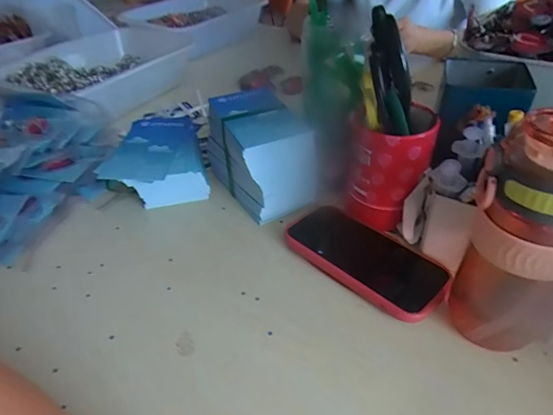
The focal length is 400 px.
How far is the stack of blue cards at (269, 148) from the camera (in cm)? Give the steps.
Edge pixels: (260, 88), (260, 224)
Actual size ≈ 16.9 cm
Size in pixels = 224 - 88 = 136 px
Depth = focal length * actual size / size in pixels = 400 * 16.9 / 136 = 49.7 cm
